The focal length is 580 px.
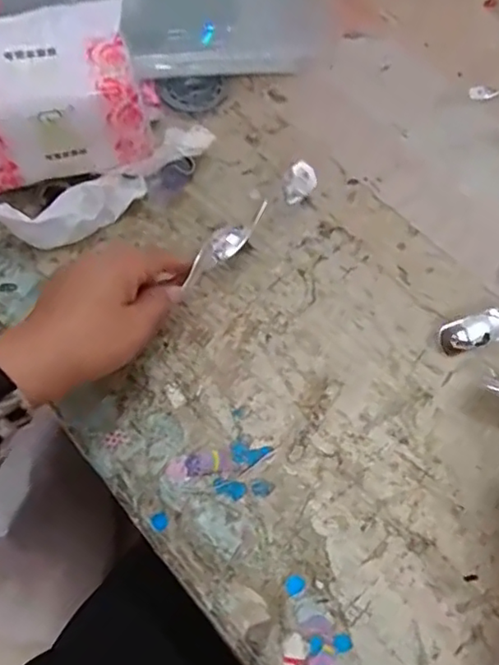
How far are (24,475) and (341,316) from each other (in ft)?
1.456

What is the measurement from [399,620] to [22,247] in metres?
0.396

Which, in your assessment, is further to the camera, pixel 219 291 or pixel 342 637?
pixel 219 291

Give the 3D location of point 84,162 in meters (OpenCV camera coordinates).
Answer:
(-0.134, -0.137, 0.500)

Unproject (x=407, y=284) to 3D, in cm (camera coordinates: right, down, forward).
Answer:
(12.4, -3.7, 45.4)

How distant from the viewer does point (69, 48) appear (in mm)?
465

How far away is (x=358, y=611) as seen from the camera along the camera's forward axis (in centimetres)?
34.0

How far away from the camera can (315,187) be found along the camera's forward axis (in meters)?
0.503

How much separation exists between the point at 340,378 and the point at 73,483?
501mm

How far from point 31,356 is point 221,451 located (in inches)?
5.40

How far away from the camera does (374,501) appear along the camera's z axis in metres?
0.373

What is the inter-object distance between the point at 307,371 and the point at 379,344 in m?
0.058

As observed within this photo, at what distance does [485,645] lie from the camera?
1.072 feet

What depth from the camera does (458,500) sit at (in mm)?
371

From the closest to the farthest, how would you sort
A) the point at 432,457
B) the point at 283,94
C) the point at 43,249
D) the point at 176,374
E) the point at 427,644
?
the point at 427,644 < the point at 432,457 < the point at 176,374 < the point at 43,249 < the point at 283,94

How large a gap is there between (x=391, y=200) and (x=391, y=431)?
20.8cm

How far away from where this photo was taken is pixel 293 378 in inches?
16.54

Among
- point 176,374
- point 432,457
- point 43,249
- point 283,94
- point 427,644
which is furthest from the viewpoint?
point 283,94

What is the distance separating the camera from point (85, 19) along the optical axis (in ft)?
1.540

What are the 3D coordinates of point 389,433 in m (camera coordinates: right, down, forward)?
(0.098, 0.071, 0.396)

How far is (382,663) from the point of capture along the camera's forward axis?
32.5 cm

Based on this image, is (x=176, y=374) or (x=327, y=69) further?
(x=327, y=69)
